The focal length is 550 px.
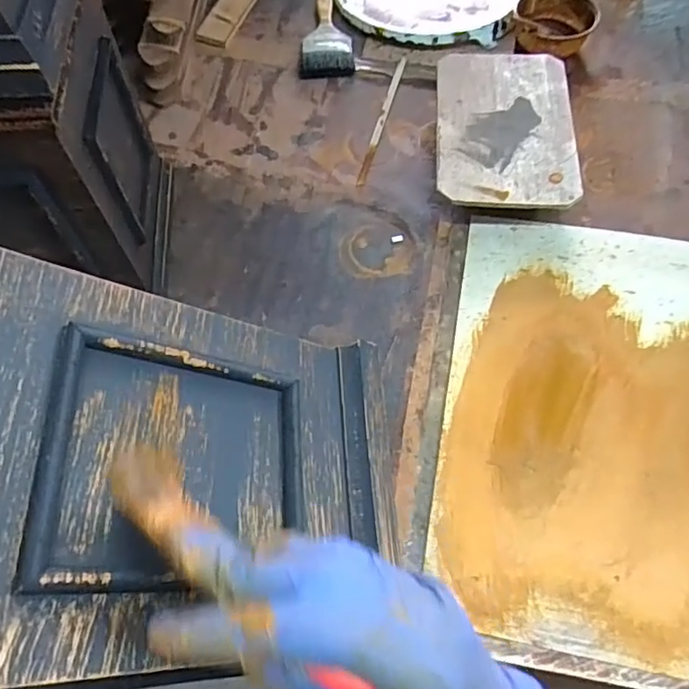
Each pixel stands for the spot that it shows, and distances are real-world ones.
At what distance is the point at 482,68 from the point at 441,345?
0.37 metres

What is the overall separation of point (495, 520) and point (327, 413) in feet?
0.74

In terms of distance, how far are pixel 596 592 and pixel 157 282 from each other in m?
0.52

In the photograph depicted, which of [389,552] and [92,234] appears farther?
[92,234]

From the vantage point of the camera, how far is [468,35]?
2.542 feet

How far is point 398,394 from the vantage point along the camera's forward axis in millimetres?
563

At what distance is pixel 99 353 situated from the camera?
0.28 metres

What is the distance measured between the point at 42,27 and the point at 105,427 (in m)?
0.24

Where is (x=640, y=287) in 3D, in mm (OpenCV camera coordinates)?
(325, -63, 607)

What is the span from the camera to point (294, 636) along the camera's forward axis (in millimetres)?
189

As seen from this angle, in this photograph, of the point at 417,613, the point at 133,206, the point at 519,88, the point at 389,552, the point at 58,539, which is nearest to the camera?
the point at 417,613

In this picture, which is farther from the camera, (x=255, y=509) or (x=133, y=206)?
(x=133, y=206)

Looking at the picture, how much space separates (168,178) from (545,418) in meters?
0.51

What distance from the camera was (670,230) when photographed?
64.2 centimetres

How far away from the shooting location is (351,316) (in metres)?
0.61

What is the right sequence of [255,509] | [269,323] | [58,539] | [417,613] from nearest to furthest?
[417,613] → [58,539] → [255,509] → [269,323]

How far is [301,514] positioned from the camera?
12.56 inches

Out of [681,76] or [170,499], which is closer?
[170,499]

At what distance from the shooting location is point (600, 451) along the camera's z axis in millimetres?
521

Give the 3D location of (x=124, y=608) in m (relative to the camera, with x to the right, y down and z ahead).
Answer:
(-0.098, 0.118, 0.246)

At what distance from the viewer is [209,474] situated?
0.30m

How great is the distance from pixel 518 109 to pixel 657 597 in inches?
21.07

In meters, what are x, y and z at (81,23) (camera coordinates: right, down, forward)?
(-0.204, -0.249, 0.427)
